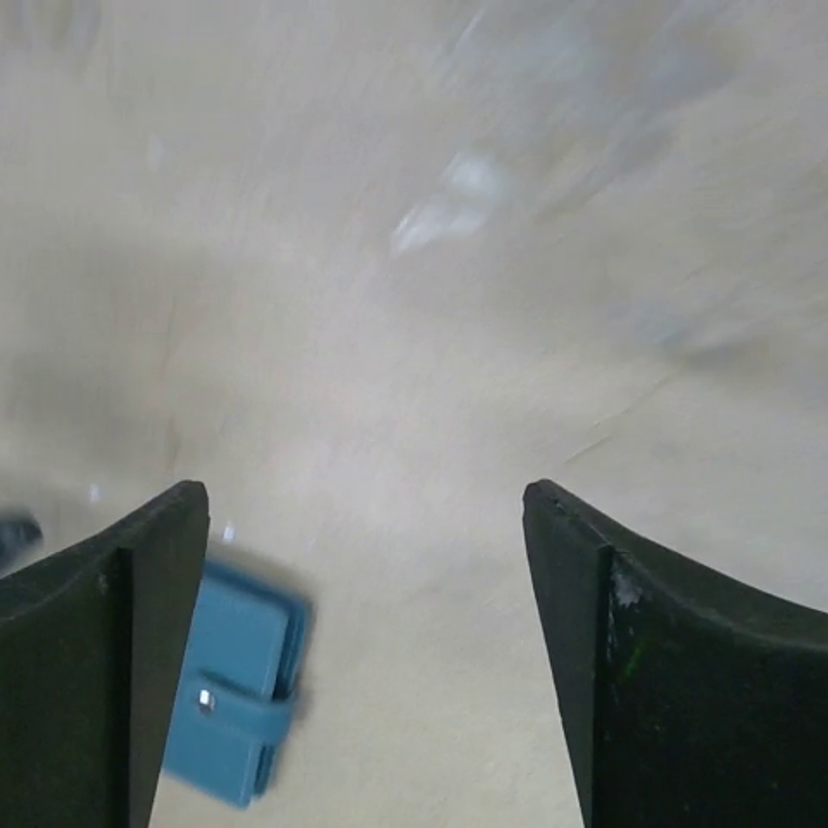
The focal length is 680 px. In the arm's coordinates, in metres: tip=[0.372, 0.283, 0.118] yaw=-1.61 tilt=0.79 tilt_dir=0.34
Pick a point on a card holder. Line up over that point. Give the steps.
Card holder: pixel (232, 680)
Where the gripper would land: (467, 421)
Gap right in the picture ~ -0.096 m
Gap up in the picture ~ -0.114 m
Picture right, in the arm's axes = (cos(yaw), sin(yaw)) = (cos(-1.61), sin(-1.61)) = (-0.039, -0.999)
Picture up, in the arm's axes = (-sin(yaw), cos(yaw)) = (0.999, -0.039)
Move = gap right * picture right + gap up * picture up = -0.096 * (-0.039, -0.999) + (-0.114) * (0.999, -0.039) = (-0.110, 0.100) m
New position = tip + move = (0.372, 0.283) + (-0.110, 0.100) = (0.262, 0.383) m
Distance to move = sqrt((-0.110)**2 + 0.100**2) = 0.149 m
Lined up to begin with (within 0.02 m)? 0.149 >= 0.02, so no
